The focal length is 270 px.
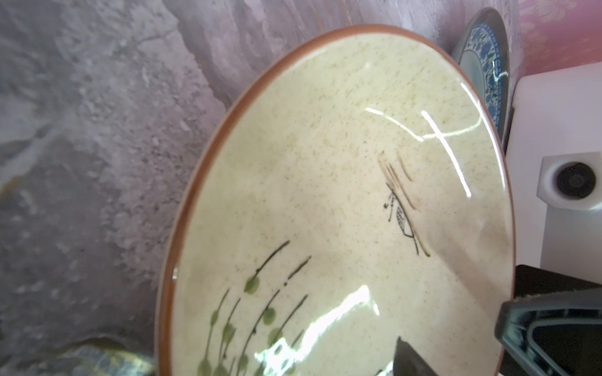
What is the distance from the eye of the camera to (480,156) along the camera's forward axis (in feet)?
0.47

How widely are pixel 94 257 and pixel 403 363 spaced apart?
9.5cm

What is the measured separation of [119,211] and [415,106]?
0.392 feet

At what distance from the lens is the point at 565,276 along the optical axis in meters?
0.15

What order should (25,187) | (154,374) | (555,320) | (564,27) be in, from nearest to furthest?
(25,187), (154,374), (555,320), (564,27)

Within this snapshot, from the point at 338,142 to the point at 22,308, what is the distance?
10.6cm

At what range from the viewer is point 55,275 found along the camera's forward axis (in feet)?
0.21

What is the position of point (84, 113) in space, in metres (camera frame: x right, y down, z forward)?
(-0.053, -0.017, 0.067)

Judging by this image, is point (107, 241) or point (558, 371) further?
point (558, 371)

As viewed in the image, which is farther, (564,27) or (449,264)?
(564,27)

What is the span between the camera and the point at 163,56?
7.8 centimetres

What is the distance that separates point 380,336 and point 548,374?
7.3 centimetres

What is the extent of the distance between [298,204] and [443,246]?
100 millimetres

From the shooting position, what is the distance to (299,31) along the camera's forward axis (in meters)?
0.11

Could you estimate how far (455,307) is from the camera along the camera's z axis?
0.507 ft

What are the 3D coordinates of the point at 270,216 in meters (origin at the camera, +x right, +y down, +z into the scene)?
(-0.012, 0.010, 0.103)

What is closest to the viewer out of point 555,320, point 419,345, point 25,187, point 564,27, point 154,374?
point 25,187

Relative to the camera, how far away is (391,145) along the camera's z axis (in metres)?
0.13

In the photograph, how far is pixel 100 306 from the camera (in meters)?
0.07

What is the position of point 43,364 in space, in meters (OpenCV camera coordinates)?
(-0.064, 0.041, 0.065)

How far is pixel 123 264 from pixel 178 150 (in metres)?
0.03

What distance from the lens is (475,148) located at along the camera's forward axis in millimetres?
141

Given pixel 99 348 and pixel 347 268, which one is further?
pixel 347 268
